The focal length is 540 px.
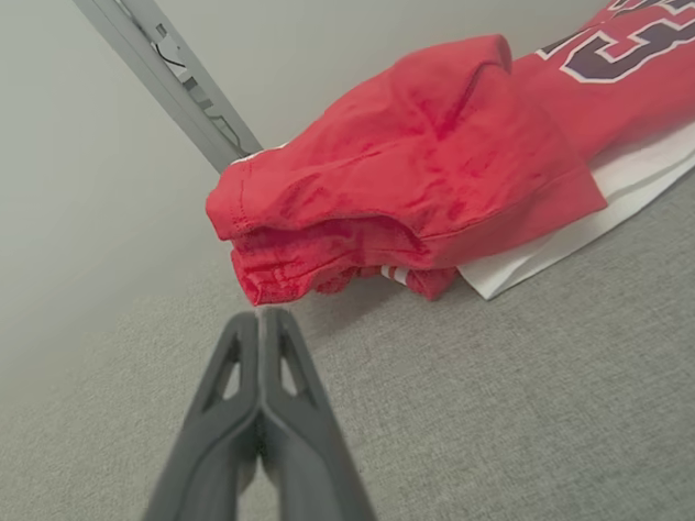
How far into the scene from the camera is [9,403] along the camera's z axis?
456 millimetres

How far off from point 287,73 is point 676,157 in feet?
1.679

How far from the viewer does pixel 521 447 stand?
189mm

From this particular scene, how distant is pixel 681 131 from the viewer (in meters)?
0.264

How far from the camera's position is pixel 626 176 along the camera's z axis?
0.257 m

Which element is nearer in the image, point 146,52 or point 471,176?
point 471,176

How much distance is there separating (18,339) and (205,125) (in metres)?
0.461

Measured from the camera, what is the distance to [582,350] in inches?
8.16

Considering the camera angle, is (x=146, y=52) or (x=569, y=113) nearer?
(x=569, y=113)

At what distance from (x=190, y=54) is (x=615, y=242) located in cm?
56.3

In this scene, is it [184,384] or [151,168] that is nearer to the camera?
[184,384]

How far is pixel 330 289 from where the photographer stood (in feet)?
0.935

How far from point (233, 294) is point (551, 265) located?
8.34 inches

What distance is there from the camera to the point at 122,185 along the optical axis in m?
0.701

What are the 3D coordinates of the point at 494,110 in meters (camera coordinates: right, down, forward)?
(0.064, -0.067, 0.258)

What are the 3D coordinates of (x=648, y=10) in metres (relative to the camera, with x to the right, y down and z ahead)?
(0.160, -0.135, 0.322)

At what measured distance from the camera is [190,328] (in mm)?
375

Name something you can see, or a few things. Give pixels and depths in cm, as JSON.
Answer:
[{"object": "garment", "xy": [430, 159], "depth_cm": 27.4}]
